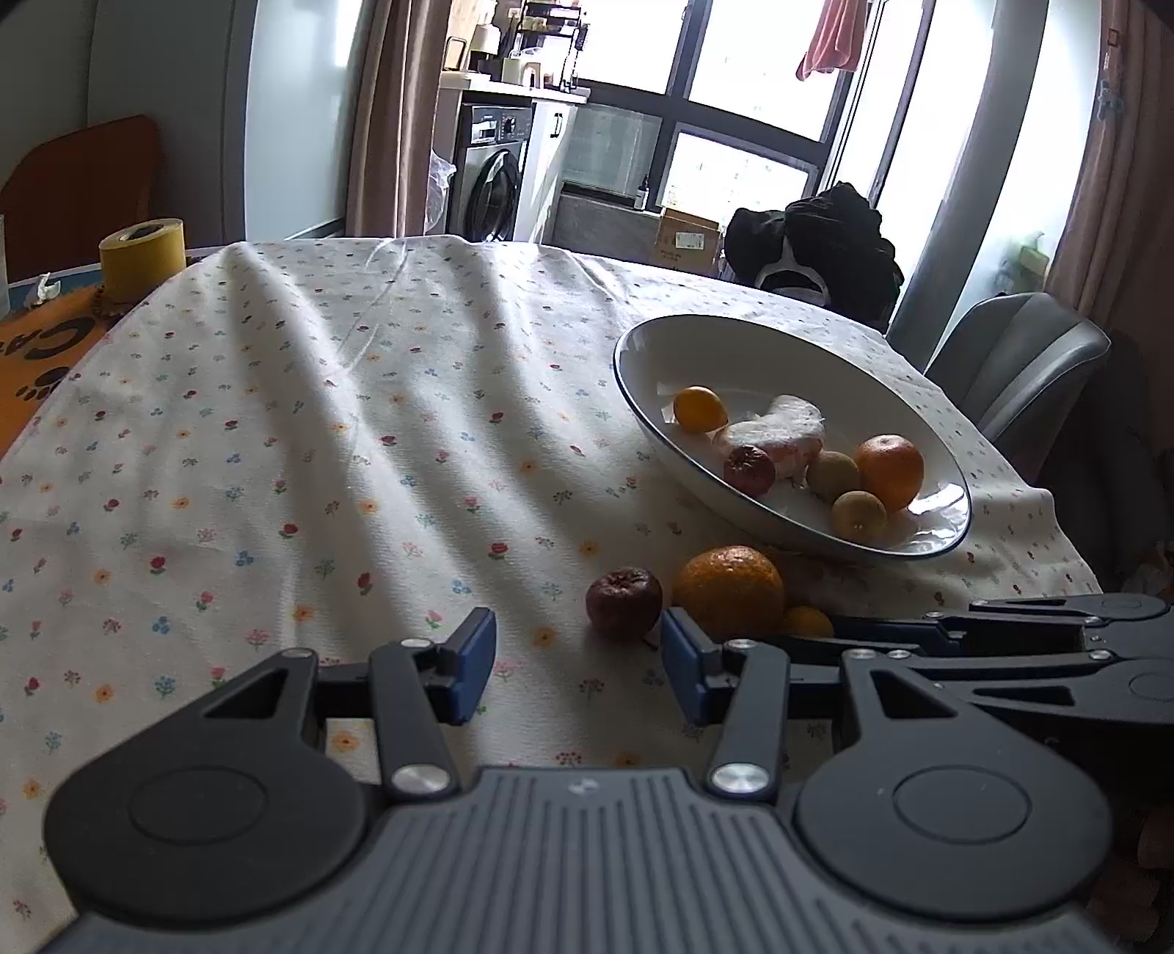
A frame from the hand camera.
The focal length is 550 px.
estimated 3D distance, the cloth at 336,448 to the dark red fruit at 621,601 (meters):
0.130
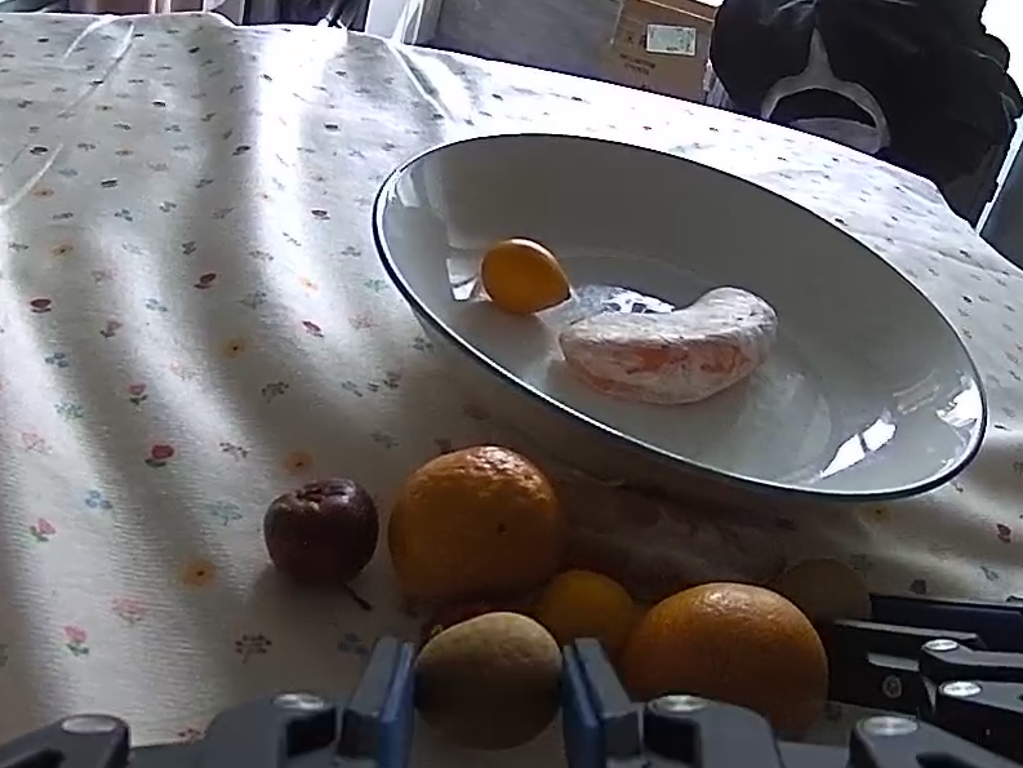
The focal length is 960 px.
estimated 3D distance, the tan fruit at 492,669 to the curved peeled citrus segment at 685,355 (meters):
0.166
